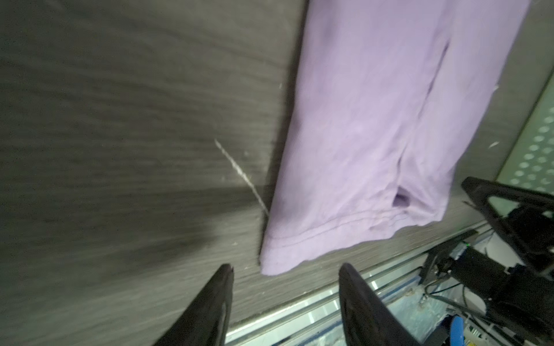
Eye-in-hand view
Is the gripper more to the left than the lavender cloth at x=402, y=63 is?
Yep
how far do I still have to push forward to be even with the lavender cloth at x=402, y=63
0.062 meters.
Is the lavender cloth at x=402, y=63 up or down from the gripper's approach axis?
Up.
